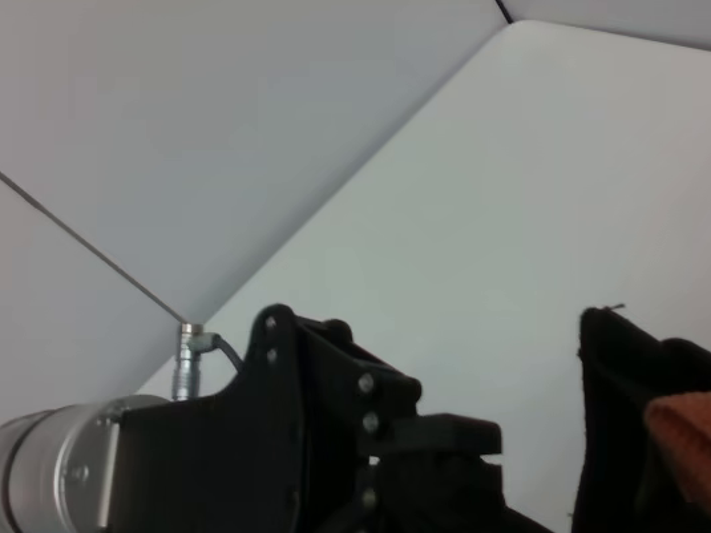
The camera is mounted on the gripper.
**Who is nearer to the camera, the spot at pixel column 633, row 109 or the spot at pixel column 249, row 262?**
The spot at pixel column 633, row 109.

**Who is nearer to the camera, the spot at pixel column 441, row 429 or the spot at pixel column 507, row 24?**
The spot at pixel column 441, row 429.

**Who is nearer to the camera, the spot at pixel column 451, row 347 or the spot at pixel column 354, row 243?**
The spot at pixel column 451, row 347.

